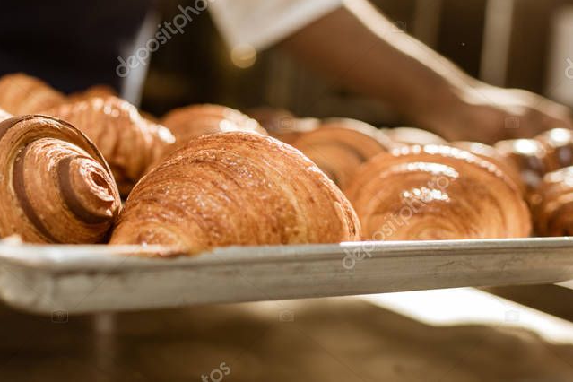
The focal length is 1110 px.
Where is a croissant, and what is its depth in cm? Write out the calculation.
Pixel: (234, 197)
Opposite edges: (126, 202), (342, 195)
Span in the image = √((342 - 126)² + (202 - 195)²) = 216 px
Actual span ≈ 11.0 cm
Distance = focal length × actual span / span in the image = 1110 × 11.0 / 216 = 56.5 cm
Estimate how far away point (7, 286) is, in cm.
45.8
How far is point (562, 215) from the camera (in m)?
0.71
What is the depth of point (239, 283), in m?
0.49
